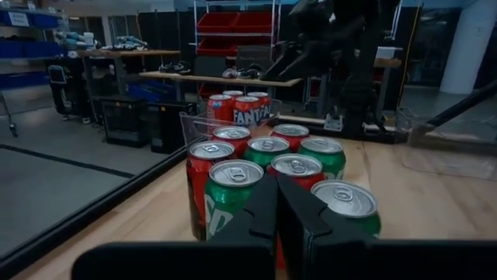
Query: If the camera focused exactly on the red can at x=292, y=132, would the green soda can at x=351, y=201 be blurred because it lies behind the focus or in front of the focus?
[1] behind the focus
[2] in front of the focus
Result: [2]
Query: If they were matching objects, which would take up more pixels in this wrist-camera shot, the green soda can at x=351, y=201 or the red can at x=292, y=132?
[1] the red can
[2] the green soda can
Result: [2]
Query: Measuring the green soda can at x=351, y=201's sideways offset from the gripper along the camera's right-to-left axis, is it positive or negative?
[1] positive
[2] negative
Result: [2]
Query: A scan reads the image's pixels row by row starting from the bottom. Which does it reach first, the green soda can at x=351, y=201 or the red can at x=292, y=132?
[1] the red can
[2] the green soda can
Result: [2]
